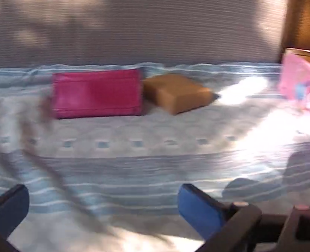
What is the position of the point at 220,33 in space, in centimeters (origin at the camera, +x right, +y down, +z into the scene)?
(10.7, -14.4, 42.1)

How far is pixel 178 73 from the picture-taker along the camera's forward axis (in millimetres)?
409

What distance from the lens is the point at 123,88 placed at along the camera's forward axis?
30.8 centimetres

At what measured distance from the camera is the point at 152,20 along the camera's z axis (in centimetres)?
38.6

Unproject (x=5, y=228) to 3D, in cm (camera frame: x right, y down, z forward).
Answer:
(-5.9, 4.3, 9.7)

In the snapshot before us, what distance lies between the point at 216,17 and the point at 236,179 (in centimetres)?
27.2

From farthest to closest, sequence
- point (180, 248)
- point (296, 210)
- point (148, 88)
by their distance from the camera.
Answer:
point (148, 88) > point (180, 248) > point (296, 210)

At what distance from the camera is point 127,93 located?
30.9 centimetres

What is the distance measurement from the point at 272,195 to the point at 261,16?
1.048 ft

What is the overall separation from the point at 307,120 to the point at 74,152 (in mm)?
309

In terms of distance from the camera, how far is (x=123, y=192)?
0.690 ft

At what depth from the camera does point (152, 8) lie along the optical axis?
14.82 inches

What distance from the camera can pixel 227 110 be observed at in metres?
0.351

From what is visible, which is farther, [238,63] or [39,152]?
[238,63]

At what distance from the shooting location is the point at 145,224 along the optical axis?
0.185 meters

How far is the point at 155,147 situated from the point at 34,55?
0.778ft

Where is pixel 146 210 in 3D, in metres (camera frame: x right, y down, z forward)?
(-0.005, 0.061, 0.198)

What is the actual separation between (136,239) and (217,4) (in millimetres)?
357

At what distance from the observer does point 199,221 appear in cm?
11.7

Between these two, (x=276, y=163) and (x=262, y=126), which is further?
(x=262, y=126)

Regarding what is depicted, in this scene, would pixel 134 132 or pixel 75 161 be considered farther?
pixel 134 132

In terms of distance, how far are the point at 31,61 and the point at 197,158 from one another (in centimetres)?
27.8

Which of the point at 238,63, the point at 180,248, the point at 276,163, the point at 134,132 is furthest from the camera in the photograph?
the point at 238,63
